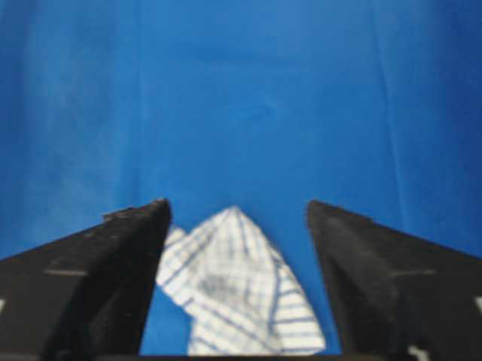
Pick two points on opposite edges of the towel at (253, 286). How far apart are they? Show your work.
Actual size ≈ 10.5 cm
Edges: (190, 315), (291, 270)
Size in pixels = √((291 − 190)² + (315 − 270)²) = 111 px
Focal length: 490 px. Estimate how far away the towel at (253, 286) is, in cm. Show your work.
Distance from the camera = focal length × actual size / size in pixels = 490 × 10.5 / 111 = 46.4 cm
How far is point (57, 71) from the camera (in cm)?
54.6
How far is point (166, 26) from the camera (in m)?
0.572
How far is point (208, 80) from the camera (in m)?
0.552
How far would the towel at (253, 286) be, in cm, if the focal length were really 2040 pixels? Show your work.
Distance from the camera = focal length × actual size / size in pixels = 2040 × 10.5 / 111 = 193.0 cm
